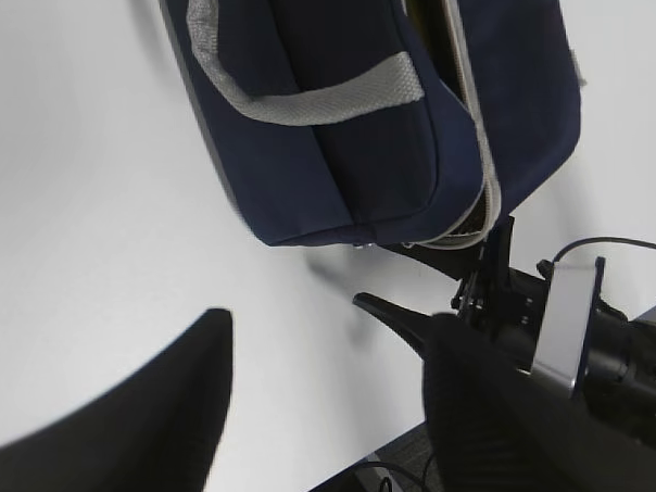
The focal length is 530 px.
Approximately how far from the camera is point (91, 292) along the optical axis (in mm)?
362

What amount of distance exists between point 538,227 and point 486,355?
492 mm

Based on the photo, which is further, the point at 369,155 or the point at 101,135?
the point at 101,135

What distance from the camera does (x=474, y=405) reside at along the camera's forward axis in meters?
0.091

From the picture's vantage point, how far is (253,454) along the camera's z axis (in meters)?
0.415

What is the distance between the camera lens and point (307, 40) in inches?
9.48

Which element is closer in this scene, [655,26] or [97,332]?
[97,332]

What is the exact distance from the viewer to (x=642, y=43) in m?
0.631

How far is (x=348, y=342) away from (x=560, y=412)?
1.236 feet

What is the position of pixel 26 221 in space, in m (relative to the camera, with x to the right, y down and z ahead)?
(-0.193, -0.016, 0.344)

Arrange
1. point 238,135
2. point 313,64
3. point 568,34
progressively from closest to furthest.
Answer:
point 313,64 < point 238,135 < point 568,34

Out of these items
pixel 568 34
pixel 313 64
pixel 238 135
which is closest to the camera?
pixel 313 64

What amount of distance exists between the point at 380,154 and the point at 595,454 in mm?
184

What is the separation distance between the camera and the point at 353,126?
0.245 m

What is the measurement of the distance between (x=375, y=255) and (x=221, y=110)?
189mm

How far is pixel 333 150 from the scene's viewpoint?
26.6 centimetres

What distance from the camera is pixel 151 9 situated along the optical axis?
374mm

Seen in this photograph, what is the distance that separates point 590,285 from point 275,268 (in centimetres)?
22.4

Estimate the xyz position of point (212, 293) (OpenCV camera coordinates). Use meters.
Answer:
(-0.086, 0.035, 0.399)

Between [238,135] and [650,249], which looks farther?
[650,249]

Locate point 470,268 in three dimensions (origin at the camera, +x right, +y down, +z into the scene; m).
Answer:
(0.089, 0.014, 0.335)

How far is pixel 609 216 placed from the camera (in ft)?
1.978
